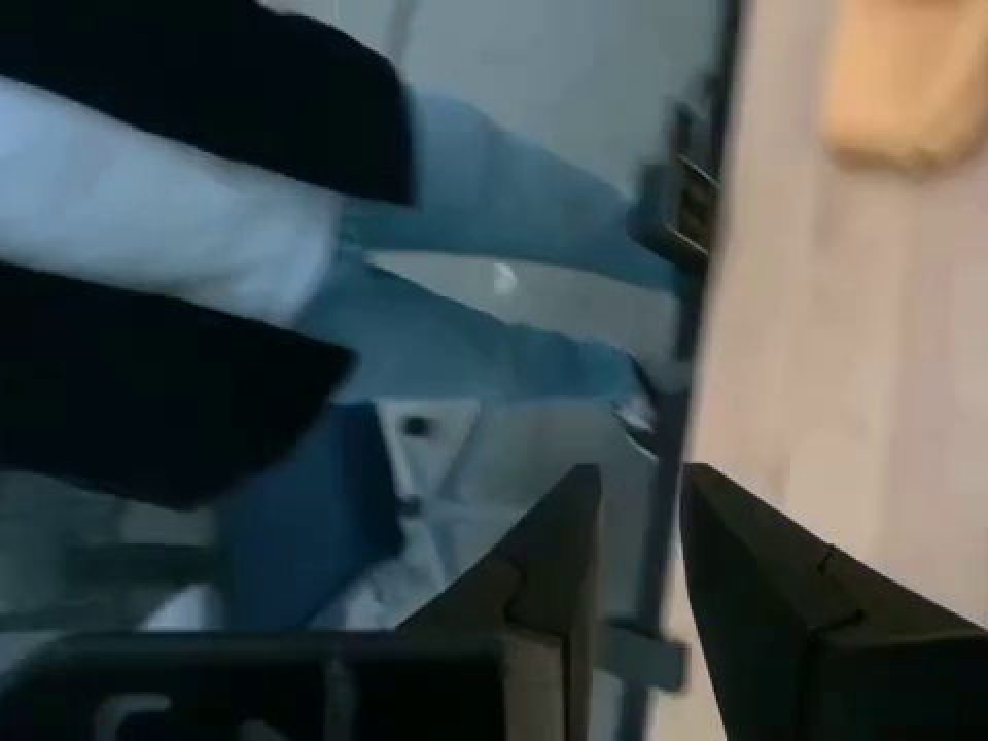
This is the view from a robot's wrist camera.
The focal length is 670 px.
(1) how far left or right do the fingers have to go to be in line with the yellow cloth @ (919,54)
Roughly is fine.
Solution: Right by 0.14 m
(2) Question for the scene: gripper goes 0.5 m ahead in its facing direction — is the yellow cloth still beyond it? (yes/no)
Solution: No
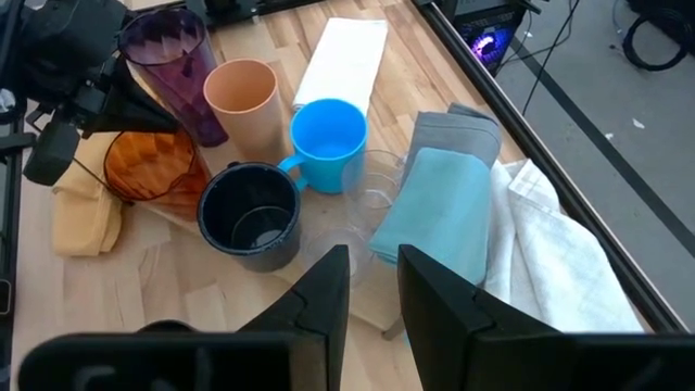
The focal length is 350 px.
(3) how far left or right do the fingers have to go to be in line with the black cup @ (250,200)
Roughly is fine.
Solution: Left by 0.13 m
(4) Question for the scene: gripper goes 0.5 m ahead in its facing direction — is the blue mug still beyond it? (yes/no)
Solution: No
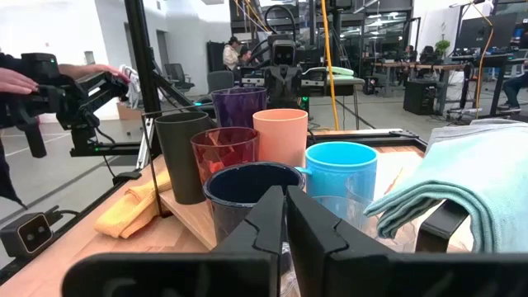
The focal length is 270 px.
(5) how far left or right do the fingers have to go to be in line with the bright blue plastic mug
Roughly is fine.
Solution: Right by 0.07 m
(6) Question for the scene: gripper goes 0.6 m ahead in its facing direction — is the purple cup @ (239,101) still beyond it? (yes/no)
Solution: No
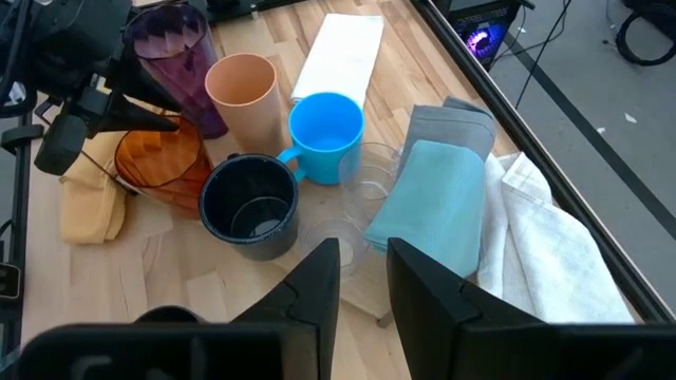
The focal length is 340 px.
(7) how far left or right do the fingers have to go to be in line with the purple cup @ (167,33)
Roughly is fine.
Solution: Left by 0.20 m
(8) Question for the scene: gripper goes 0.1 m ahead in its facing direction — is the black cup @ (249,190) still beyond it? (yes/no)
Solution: Yes
